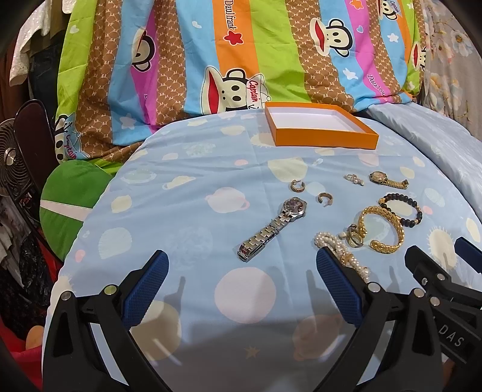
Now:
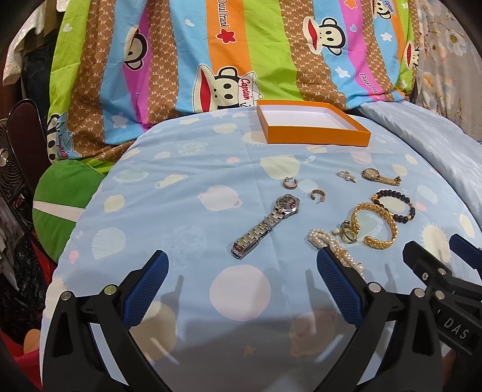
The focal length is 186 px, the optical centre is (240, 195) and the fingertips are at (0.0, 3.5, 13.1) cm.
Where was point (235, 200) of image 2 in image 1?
[242, 202]
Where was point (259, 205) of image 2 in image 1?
[266, 206]
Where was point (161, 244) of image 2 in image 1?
[166, 244]
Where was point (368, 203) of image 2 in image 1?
[375, 207]
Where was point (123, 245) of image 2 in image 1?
[129, 245]
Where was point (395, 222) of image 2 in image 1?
[401, 226]
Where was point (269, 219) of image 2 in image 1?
[276, 222]
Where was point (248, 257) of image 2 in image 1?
[253, 260]
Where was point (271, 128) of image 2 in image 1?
[279, 131]
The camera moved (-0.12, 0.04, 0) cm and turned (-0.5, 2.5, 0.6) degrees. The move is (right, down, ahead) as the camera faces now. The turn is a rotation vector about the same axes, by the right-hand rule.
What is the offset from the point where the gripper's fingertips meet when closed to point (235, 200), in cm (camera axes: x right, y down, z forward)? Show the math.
In image 1: (242, 202)
Lens distortion: small
Corrected for the turn = (242, 202) rotated by (0.5, -2.5, -0.6) degrees = (234, 200)
Parallax in x = 234 - 235 = -1 px, too small to triangulate
Estimated depth ~ 20.5 cm
Right of the camera = (x - centre x) * depth / focal length = (235 - 240) * 20.5 / 186 = -0.6 cm
Down from the camera = (y - centre y) * depth / focal length = (200 - 195) * 20.5 / 186 = 0.6 cm
Offset = (right, down, depth) - fingertips = (-0.6, 0.6, 20.5) - (0.0, 3.5, 13.1) = (-0.6, -2.9, 7.4) cm
Is that point where the fingertips would close? no
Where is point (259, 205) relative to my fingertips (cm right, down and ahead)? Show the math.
In image 1: (266, 206)
Lens distortion: small
Corrected for the turn = (266, 206) rotated by (0.5, -2.5, -0.6) degrees = (258, 204)
Parallax in x = 258 - 259 = -1 px, too small to triangulate
Estimated depth ~ 19.8 cm
Right of the camera = (x - centre x) * depth / focal length = (259 - 240) * 19.8 / 186 = 2.0 cm
Down from the camera = (y - centre y) * depth / focal length = (205 - 195) * 19.8 / 186 = 1.1 cm
Offset = (right, down, depth) - fingertips = (2.0, 1.1, 19.8) - (0.0, 3.5, 13.1) = (2.0, -2.4, 6.7) cm
Is that point where the fingertips would close? no
